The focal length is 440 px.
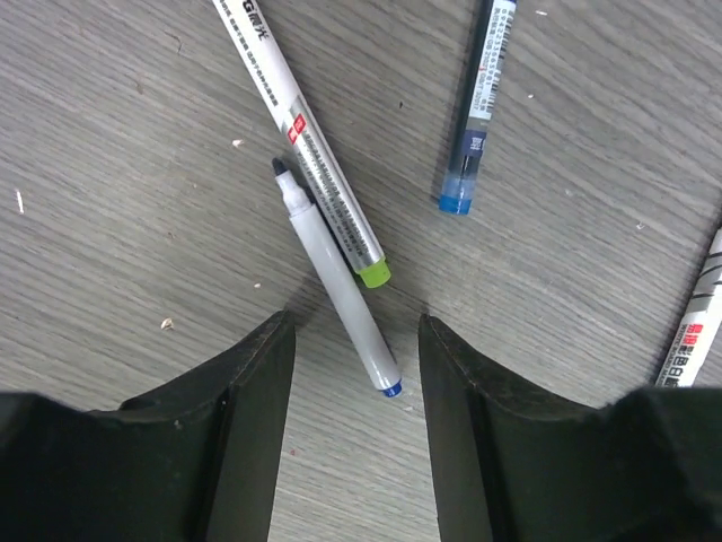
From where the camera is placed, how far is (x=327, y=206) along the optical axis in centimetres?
13.3

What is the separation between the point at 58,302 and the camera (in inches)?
5.72

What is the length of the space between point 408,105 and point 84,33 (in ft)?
0.304

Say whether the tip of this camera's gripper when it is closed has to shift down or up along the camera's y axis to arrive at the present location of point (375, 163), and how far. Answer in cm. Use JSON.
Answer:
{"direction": "up", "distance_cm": 5.0}

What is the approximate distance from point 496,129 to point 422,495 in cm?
14.2

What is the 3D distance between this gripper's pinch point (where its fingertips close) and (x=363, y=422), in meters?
0.043

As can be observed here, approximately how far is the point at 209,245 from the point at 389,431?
0.095 m

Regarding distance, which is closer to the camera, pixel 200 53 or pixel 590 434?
pixel 590 434

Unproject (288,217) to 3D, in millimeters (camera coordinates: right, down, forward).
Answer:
(-23, -17, 139)

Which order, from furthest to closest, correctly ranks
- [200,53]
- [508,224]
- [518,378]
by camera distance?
[508,224] > [200,53] > [518,378]

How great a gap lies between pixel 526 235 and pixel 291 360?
0.086m

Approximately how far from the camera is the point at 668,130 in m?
0.136

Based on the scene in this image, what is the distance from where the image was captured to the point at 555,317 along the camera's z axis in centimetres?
15.5

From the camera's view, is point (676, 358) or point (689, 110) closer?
point (689, 110)

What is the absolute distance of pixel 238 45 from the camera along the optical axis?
119mm

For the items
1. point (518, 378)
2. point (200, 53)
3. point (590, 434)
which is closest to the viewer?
point (590, 434)

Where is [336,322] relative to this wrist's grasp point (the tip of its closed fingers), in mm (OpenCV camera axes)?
(-6, 0, 2)

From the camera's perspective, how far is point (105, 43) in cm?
12.2

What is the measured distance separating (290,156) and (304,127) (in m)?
0.012

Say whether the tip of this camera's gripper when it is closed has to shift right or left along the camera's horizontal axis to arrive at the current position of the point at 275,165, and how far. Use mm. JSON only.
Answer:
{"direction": "left", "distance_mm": 23}

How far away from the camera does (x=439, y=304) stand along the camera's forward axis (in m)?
0.151

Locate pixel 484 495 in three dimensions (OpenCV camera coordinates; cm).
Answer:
(1.9, 3.5, 6.9)

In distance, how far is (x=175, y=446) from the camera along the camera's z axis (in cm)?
5.5

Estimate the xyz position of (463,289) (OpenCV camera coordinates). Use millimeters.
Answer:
(34, 6, 150)

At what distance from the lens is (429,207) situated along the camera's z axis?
0.140 metres
